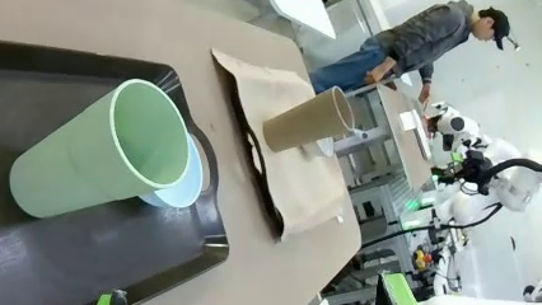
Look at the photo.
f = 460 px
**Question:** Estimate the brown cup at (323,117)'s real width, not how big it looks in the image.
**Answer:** I'd say 69 mm.

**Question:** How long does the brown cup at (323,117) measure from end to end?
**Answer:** Estimated 175 mm.

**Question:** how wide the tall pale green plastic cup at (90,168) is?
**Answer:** I'd put it at 71 mm.

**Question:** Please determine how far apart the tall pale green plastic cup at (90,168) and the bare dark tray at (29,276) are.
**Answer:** I'd say 145 mm.

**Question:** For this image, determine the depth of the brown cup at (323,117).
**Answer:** Roughly 802 mm.

